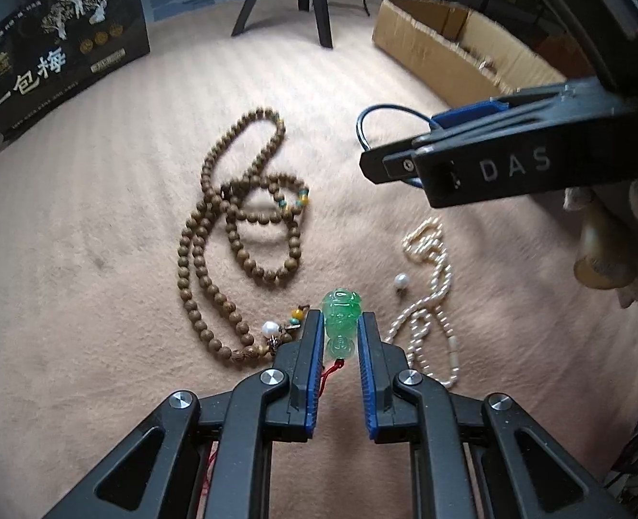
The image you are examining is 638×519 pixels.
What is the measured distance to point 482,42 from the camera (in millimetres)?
280

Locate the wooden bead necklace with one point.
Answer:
(204,278)

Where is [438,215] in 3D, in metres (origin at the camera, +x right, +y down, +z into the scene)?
(0.081, -0.029, 0.188)

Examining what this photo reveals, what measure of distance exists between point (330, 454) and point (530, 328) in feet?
0.497

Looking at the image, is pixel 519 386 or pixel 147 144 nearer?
pixel 519 386

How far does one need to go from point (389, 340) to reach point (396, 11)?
298 millimetres

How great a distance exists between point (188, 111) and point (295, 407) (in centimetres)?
24.0

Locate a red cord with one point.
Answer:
(330, 370)

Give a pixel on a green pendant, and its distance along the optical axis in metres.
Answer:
(341, 322), 0.119 metres

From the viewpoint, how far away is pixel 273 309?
0.156 meters

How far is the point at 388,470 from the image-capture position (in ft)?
0.412

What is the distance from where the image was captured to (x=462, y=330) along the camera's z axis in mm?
159

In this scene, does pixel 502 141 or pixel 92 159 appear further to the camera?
pixel 92 159

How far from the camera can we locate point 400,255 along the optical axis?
0.174 metres

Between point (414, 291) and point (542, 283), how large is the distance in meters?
0.111

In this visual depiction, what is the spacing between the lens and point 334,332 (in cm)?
11.9

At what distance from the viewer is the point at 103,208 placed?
0.171 metres

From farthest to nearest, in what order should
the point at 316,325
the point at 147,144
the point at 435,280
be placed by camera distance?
the point at 147,144 → the point at 435,280 → the point at 316,325

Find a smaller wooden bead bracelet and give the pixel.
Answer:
[265,240]

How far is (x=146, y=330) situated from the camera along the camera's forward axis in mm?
144

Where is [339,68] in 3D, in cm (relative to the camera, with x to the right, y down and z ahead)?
(1.8, -19.1, 25.2)
